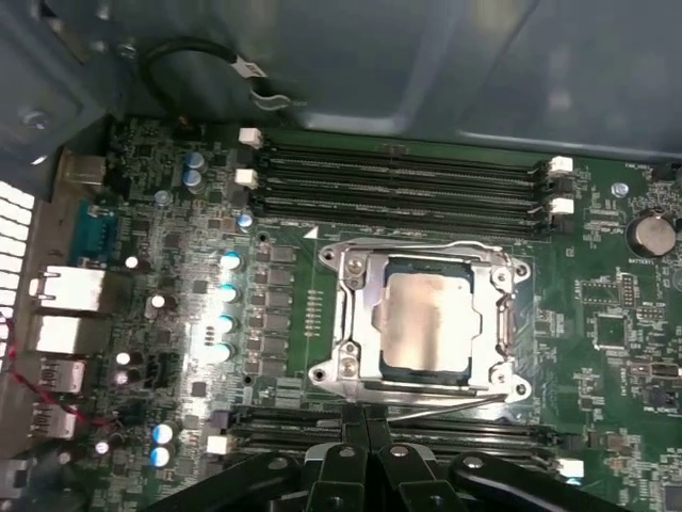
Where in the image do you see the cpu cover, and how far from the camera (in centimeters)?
(357, 309), 19.3 centimeters

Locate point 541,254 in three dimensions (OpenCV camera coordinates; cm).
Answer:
(10.0, -0.3, 20.7)

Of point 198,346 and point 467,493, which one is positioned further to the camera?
point 198,346

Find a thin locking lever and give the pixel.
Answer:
[457,406]

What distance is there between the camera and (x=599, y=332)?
0.664ft

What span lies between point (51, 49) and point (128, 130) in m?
0.082

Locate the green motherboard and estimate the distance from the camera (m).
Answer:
(289, 309), 0.194 m

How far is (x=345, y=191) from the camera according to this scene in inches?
8.05

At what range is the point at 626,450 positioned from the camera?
193 mm

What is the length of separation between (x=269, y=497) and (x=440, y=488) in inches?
1.60

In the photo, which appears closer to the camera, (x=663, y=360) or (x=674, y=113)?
(x=674, y=113)

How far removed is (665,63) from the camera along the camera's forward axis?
14.7 centimetres

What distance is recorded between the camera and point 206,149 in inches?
8.21

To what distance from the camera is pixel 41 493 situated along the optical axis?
168 millimetres

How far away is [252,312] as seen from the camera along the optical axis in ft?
0.642

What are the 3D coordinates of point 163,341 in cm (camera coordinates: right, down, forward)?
(-7.9, 3.7, 19.1)

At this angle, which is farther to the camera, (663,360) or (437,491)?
(663,360)

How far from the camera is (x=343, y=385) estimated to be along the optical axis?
19.1 centimetres

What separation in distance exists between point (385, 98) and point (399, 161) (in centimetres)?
3.2

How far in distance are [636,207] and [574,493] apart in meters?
0.176
